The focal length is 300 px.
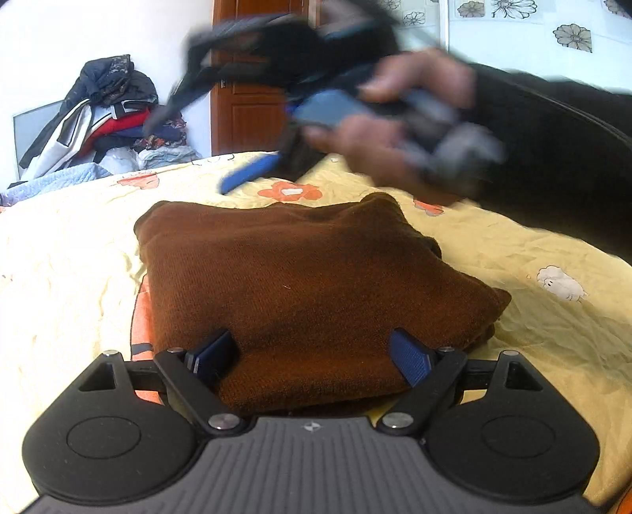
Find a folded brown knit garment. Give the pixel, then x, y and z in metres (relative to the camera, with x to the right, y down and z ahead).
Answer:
(316, 272), at (0.002, 0.005, 0.167)

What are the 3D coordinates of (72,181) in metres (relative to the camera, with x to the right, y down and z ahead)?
(-0.692, -0.234, 0.618)

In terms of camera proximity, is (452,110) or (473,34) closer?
(452,110)

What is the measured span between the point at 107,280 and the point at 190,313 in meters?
0.134

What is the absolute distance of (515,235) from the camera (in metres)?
0.327

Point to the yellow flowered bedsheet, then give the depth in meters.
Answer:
(71, 253), 0.242 meters

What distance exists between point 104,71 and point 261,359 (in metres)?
2.119

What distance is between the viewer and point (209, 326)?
13.5cm

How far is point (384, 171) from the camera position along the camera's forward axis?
146 mm

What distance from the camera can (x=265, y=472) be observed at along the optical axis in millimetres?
44

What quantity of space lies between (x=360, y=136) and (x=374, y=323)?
0.317ft

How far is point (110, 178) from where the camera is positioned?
0.523m

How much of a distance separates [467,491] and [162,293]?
0.542 feet

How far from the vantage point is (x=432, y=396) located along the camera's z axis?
0.068 meters

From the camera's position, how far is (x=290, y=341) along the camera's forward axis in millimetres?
135

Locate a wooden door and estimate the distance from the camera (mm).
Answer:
(245,99), 2045 mm

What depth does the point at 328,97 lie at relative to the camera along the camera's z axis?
0.158m

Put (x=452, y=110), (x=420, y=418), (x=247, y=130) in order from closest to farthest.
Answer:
(x=420, y=418), (x=452, y=110), (x=247, y=130)

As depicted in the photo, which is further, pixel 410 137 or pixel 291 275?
pixel 291 275

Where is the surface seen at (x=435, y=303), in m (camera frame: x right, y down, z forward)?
(0.070, 0.023, 0.157)
